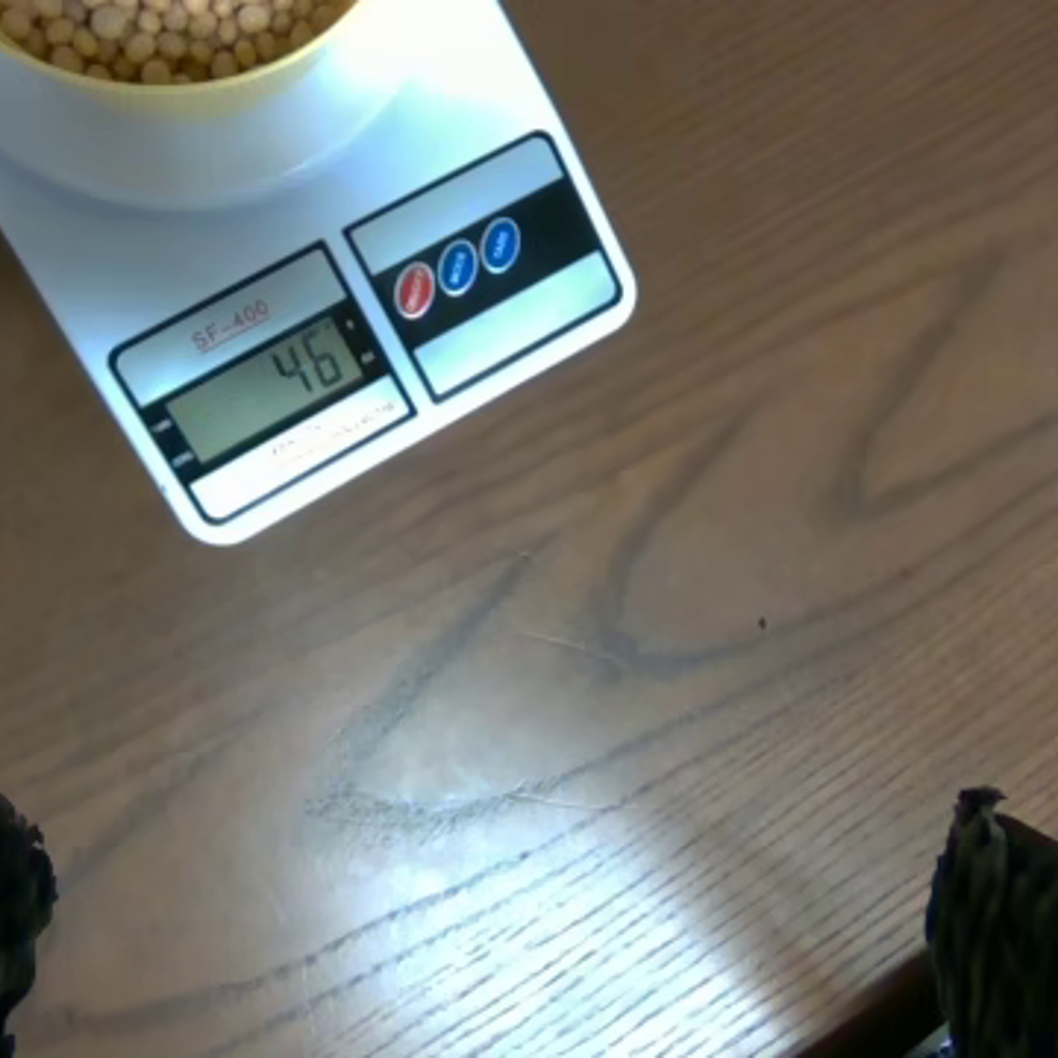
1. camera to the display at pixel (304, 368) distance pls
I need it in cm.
27 centimetres
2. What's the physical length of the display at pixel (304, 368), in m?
0.05 metres
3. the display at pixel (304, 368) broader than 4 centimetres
no
